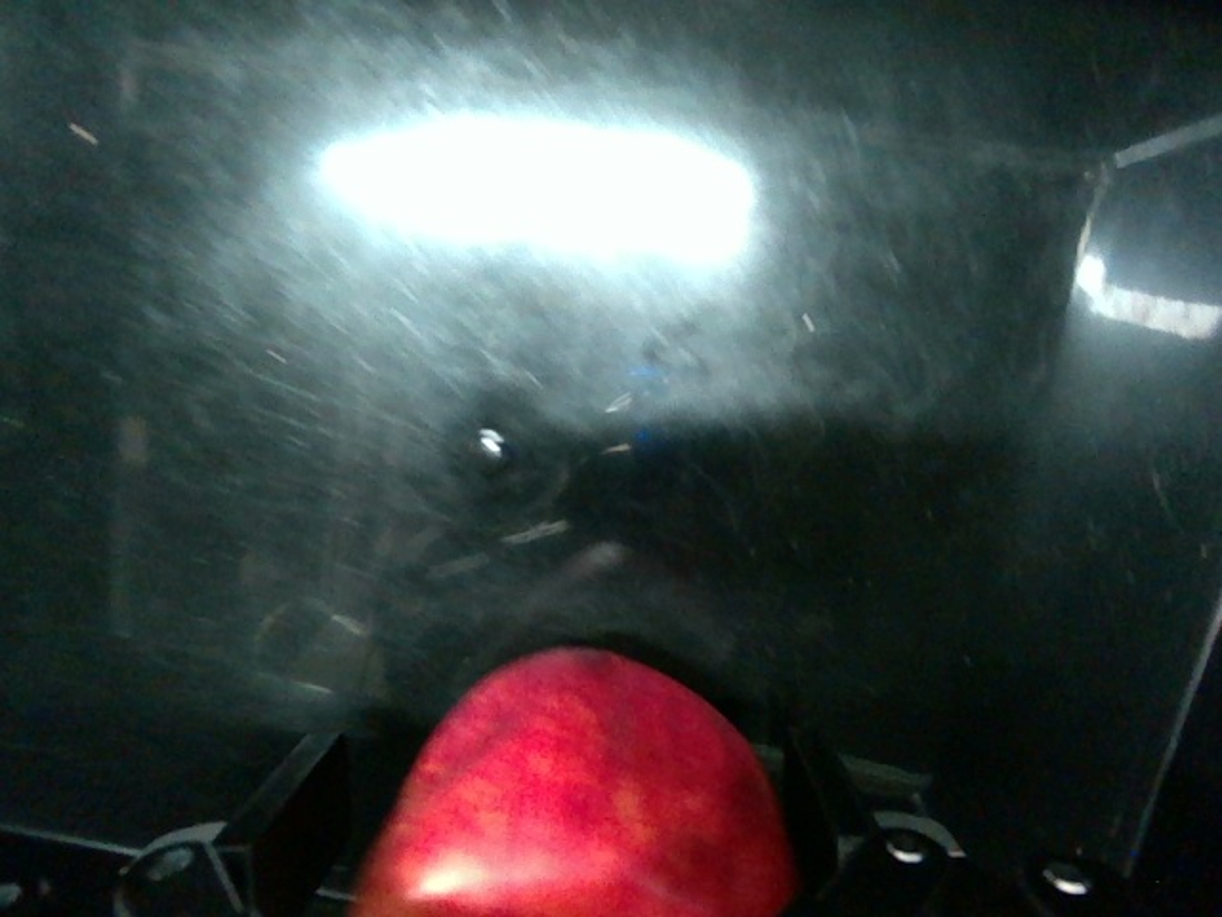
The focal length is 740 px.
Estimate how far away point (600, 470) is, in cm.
15.0
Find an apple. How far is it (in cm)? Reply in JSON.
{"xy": [583, 788], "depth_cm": 10.6}
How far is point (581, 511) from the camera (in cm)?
15.1
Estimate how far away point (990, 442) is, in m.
0.144
